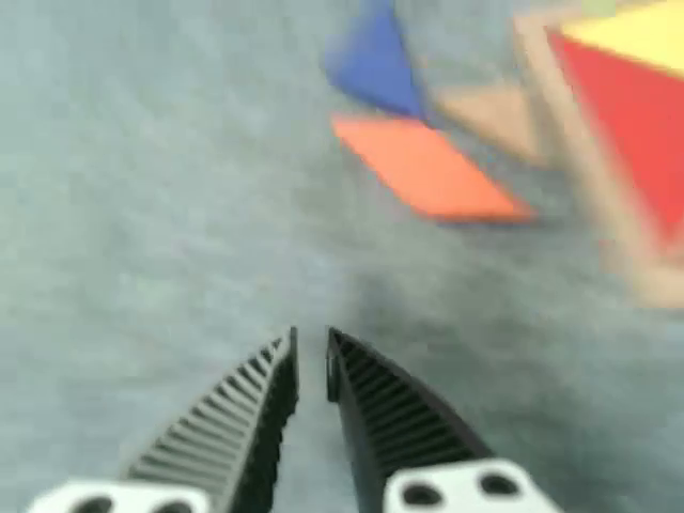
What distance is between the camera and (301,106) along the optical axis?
0.592ft

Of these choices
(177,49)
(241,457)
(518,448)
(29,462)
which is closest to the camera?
(241,457)

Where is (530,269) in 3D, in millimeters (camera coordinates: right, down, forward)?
(60, 4, 152)

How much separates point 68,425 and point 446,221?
0.464 ft

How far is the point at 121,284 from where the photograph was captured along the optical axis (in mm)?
171

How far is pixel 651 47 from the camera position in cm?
16.3

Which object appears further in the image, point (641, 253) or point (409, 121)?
point (409, 121)

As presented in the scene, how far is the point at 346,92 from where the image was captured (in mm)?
180

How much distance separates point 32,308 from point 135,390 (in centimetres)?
5.2

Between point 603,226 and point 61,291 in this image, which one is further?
point 61,291

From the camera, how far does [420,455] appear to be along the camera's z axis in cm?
8.2

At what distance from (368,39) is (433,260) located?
8.8 cm

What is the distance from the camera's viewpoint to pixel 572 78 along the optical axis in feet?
0.537

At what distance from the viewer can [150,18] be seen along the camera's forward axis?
0.204 meters

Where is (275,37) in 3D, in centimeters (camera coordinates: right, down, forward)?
(-2.6, -8.7, 19.1)

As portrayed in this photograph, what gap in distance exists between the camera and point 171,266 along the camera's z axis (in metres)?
0.170

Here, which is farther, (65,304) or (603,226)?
(65,304)

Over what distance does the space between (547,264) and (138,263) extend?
0.138 metres

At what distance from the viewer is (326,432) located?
145 mm

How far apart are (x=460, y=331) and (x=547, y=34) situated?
110 mm

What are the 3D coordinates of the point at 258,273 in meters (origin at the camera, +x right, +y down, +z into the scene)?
(-0.028, 0.005, 0.164)

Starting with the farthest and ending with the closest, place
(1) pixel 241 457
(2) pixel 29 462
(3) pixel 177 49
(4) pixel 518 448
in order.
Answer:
(3) pixel 177 49 → (2) pixel 29 462 → (4) pixel 518 448 → (1) pixel 241 457

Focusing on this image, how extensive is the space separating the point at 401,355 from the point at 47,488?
0.395ft
